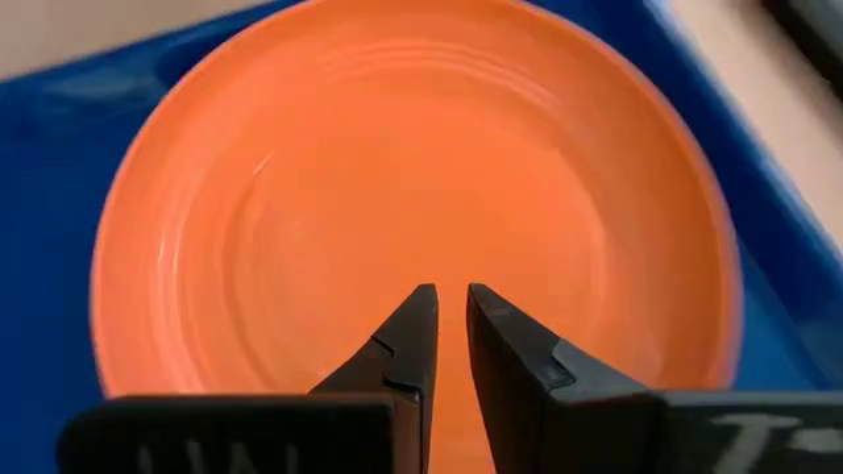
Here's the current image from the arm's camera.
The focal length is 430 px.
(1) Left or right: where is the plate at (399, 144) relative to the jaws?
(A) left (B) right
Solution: (A) left
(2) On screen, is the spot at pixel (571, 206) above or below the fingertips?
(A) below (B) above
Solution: (B) above
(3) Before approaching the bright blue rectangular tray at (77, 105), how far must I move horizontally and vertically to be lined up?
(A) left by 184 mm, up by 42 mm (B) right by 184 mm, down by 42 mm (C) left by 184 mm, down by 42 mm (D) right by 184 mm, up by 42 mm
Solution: (A) left by 184 mm, up by 42 mm
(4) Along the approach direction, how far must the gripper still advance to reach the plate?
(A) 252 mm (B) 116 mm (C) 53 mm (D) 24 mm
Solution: (B) 116 mm
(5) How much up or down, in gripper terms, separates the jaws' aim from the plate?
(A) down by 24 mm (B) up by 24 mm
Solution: (B) up by 24 mm
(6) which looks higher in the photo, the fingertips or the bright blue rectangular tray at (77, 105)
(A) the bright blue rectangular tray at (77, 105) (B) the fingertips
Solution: (A) the bright blue rectangular tray at (77, 105)
